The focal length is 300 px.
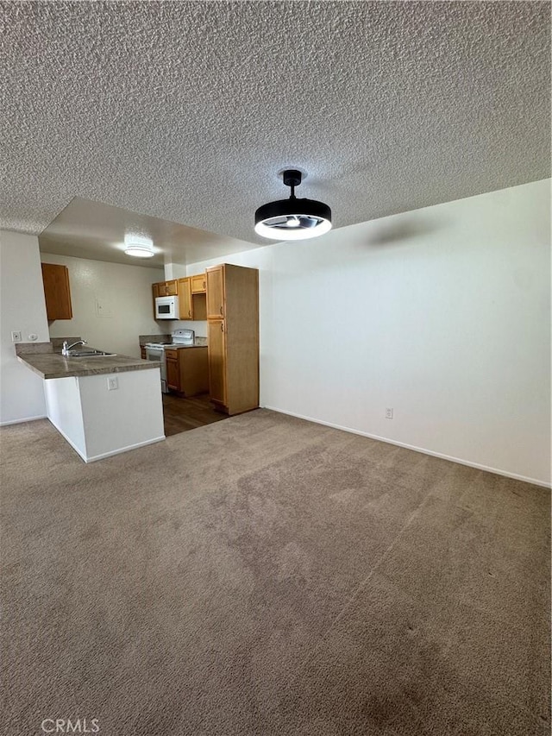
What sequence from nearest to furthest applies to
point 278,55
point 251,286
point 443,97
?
1. point 278,55
2. point 443,97
3. point 251,286

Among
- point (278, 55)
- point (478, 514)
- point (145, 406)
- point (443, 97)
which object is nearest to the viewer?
point (278, 55)

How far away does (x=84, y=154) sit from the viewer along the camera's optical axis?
6.15ft

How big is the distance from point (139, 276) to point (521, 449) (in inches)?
251

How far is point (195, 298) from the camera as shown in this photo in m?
5.34

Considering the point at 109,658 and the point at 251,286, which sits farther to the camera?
the point at 251,286

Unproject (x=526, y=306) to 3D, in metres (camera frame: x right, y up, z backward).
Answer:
(1.95, 0.48, -2.33)

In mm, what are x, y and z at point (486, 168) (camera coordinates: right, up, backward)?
(1440, 1366, -2053)

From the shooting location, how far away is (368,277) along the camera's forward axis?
3.21 meters

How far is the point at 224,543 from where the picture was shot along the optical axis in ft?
5.98

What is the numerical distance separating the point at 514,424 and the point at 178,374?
176 inches

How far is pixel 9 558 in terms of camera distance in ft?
5.57

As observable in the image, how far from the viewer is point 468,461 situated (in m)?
2.73

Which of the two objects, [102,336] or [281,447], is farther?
[102,336]

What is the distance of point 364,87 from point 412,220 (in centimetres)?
179

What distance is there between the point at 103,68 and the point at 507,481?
3629mm

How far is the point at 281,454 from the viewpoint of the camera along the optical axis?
9.87 feet

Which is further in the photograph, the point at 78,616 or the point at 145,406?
the point at 145,406

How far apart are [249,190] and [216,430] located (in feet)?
8.45

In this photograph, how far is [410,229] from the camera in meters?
2.88

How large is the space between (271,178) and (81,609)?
2779 millimetres

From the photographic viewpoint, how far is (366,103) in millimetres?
1438

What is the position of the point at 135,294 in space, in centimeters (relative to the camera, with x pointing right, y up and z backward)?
(-277, 145, -592)
